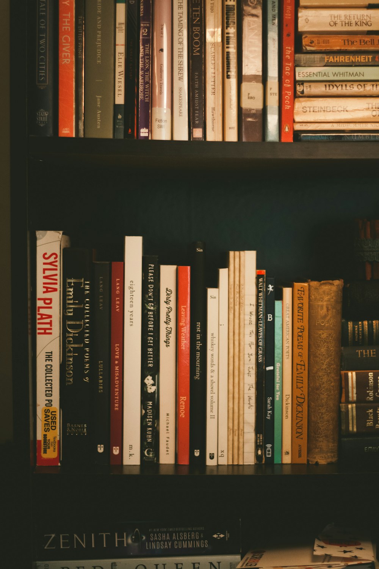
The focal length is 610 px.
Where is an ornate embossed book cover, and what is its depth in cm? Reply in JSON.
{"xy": [324, 368], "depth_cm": 61.5}
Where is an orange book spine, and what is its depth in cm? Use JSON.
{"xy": [183, 363], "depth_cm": 61.4}
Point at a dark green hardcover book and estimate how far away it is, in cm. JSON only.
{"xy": [198, 356], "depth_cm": 61.6}
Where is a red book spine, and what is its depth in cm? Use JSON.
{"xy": [117, 362], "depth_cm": 60.9}
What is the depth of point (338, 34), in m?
0.60
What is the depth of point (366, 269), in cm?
63.1
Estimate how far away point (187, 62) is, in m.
0.60
